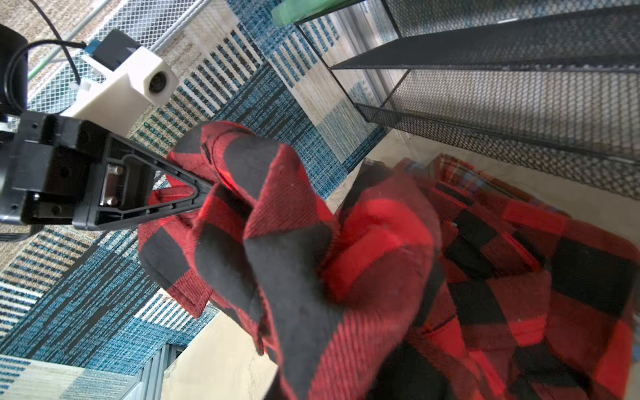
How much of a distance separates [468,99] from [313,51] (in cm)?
27.3

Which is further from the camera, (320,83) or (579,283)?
(320,83)

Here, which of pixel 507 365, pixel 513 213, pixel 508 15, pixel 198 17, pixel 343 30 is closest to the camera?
pixel 507 365

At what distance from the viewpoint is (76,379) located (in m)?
0.476

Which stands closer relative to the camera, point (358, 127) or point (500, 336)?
point (500, 336)

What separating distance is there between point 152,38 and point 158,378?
1.965 ft

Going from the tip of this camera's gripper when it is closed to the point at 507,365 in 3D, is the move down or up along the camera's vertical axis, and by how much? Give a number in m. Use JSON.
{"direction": "down", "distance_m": 0.060}

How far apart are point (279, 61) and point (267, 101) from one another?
67 millimetres

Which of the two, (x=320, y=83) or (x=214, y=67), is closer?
(x=214, y=67)

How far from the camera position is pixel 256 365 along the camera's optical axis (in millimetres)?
349

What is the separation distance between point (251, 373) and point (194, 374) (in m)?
0.156

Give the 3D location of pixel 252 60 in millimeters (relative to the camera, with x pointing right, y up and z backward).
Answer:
(-108, 219, -383)

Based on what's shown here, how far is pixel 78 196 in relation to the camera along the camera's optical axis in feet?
0.473

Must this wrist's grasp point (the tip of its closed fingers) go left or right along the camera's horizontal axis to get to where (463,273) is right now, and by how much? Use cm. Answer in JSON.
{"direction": "right", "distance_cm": 13.3}

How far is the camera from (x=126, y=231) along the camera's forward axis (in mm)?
406

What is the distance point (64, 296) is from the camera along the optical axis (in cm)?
40.7

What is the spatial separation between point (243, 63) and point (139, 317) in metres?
0.528

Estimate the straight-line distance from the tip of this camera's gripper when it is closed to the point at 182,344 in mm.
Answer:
633

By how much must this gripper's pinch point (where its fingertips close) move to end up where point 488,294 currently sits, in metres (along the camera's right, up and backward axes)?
(0.133, -0.018, -0.078)

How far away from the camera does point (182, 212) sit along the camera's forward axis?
172 mm

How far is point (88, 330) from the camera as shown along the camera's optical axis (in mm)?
448

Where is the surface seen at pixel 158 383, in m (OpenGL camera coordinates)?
(-0.330, -0.361, -0.469)

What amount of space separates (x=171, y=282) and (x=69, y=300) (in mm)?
429

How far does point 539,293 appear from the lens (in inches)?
6.33

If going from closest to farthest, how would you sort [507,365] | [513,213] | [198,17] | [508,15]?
[507,365] → [513,213] → [508,15] → [198,17]

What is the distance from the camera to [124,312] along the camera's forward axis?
18.24 inches

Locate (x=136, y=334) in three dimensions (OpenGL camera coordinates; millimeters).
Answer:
(-397, -281, -494)
